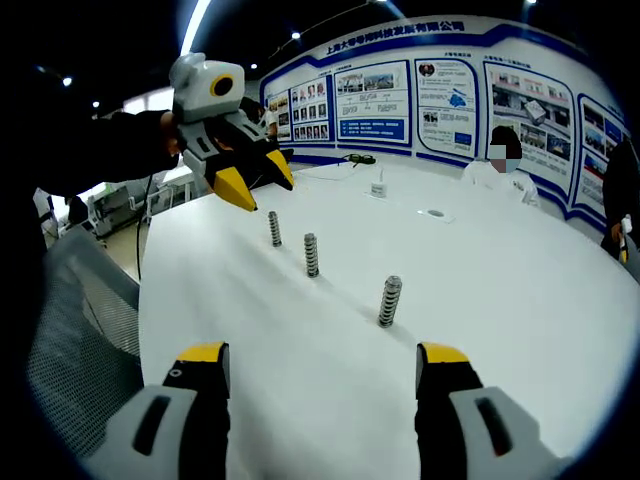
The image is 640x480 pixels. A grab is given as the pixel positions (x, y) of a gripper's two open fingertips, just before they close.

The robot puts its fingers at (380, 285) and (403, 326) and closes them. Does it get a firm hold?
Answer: Yes

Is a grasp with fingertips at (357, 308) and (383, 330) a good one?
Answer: No

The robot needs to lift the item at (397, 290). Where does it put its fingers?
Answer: [[372, 294], [407, 314]]

